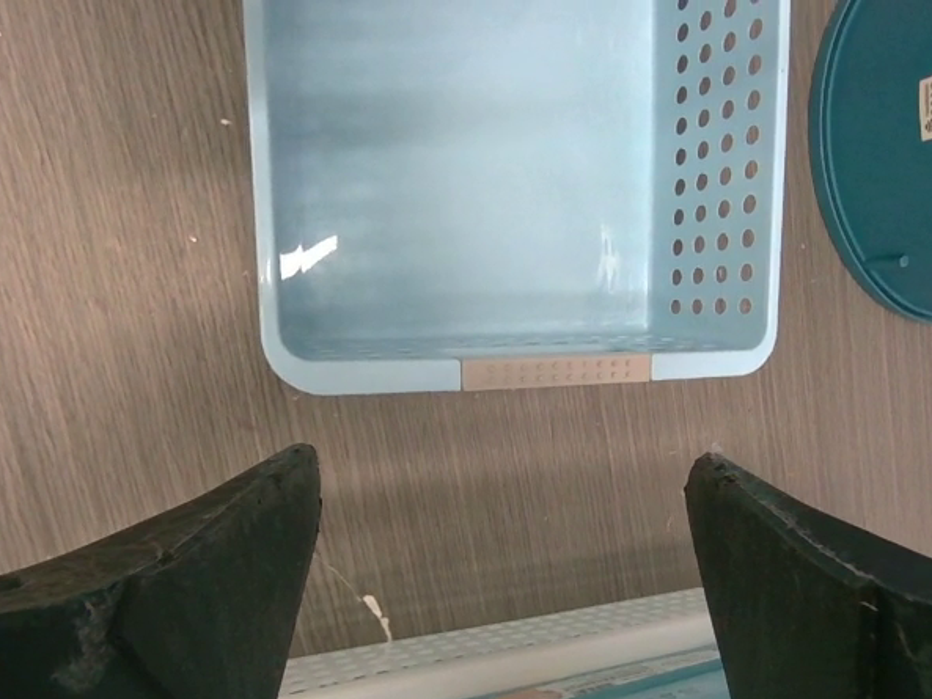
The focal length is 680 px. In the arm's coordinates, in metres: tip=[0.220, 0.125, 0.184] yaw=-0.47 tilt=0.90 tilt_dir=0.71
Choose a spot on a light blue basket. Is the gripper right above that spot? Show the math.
Light blue basket: pixel (516, 150)
Where the gripper would land: (341, 402)
Gap right in the image ≈ 0.083 m
Gap up in the image ≈ 0.119 m
Image right, in the arm's axes = (cos(yaw), sin(yaw)) = (cos(-0.47), sin(-0.47)) = (0.892, -0.453)
Image up, in the arm's axes = (-sin(yaw), cos(yaw)) = (0.453, 0.892)
Move = gap right × image right + gap up × image up = 0.083 × (0.892, -0.453) + 0.119 × (0.453, 0.892) = (0.128, 0.069) m
Goal = tip + move = (0.220, 0.125) + (0.128, 0.069) = (0.348, 0.194) m
Length of the move = √(0.128² + 0.069²) = 0.145 m
Lined up (within 0.02 m)? 0.145 ≥ 0.02, so no
